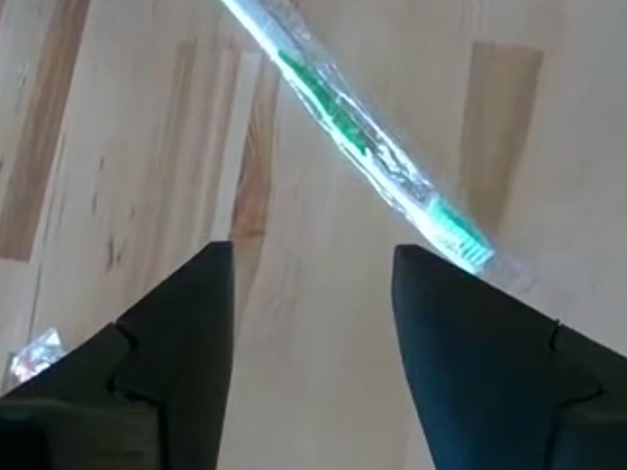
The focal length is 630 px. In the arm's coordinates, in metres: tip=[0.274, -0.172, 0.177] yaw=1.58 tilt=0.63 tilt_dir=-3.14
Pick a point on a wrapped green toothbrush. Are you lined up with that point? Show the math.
Wrapped green toothbrush: pixel (344, 123)
Going straight down, the gripper lands at: (276, 322)
Gap right in the picture ≈ 0.031 m
Gap up in the picture ≈ 0.084 m
Picture right, in the arm's axes = (cos(yaw), sin(yaw)) = (cos(1.58), sin(1.58)) = (-0.009, 1.000)
Picture up, in the arm's axes = (-sin(yaw), cos(yaw)) = (-1.000, -0.009)
Move = gap right × picture right + gap up × picture up = 0.031 × (-0.009, 1.000) + 0.084 × (-1.000, -0.009) = (-0.084, 0.030) m
Target = tip + move = (0.274, -0.172) + (-0.084, 0.030) = (0.190, -0.142) m
Length of the move = √((-0.084)² + 0.030²) = 0.089 m
Lined up (within 0.02 m)? 0.089 ≥ 0.02, so no
